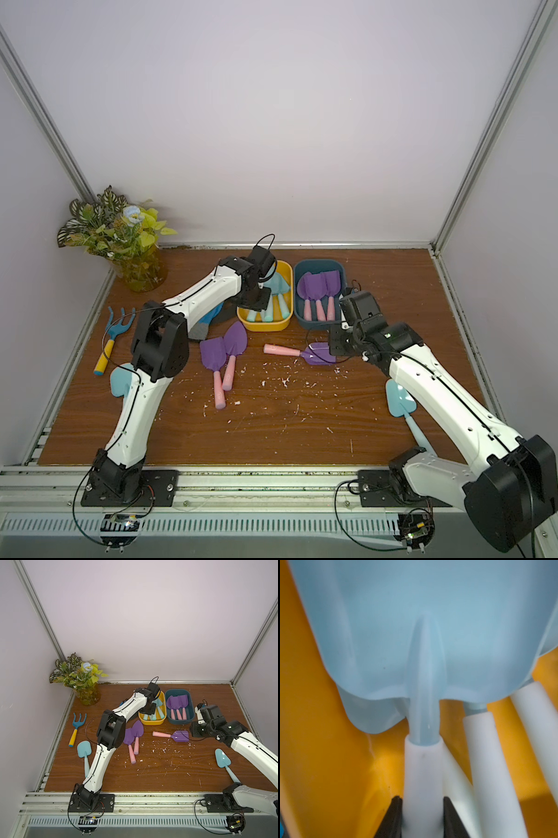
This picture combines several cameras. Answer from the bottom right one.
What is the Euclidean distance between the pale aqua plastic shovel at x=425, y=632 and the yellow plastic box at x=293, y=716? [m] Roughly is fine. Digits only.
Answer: 0.07
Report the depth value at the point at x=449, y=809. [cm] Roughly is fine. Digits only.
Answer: 7
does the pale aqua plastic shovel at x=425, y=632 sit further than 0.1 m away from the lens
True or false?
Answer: false
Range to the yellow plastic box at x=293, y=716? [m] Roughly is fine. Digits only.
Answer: 0.07
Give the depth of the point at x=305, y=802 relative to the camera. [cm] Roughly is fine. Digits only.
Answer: 6
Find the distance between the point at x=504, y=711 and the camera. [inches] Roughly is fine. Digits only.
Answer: 4
